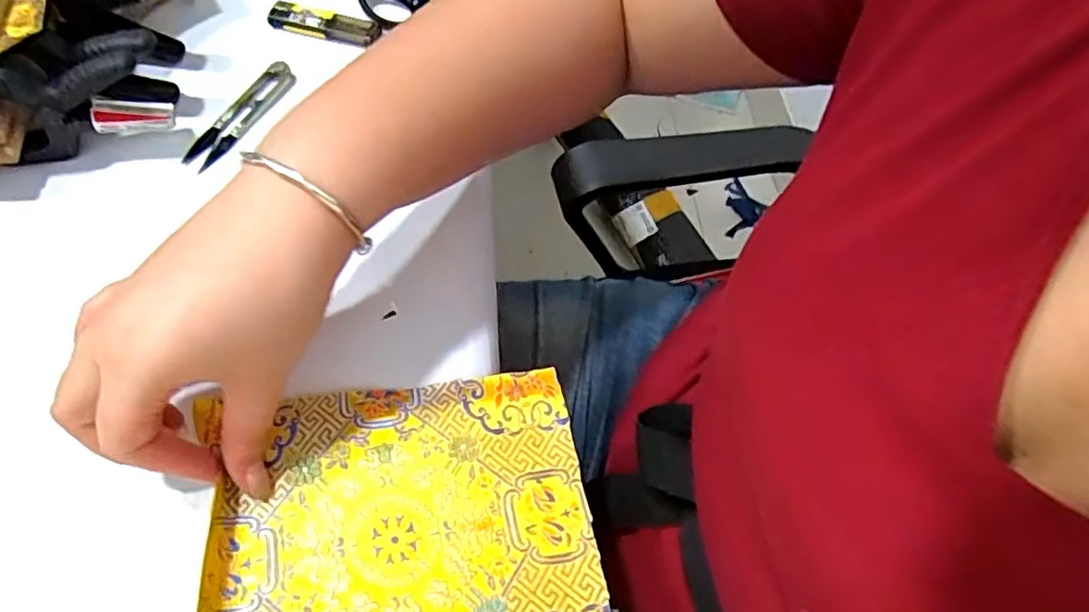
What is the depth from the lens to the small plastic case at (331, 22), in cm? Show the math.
Edge pixels: (268, 12), (380, 36)
Real span parallel to the image plane ≈ 8.5 cm
Span in pixels = sqrt((380 - 268)^2 + (36 - 12)^2) = 115 px
Focal length ≈ 620 px
Distance from the camera = focal length * real span / span in pixels = 620 * 8.5 / 115 = 45.8 cm
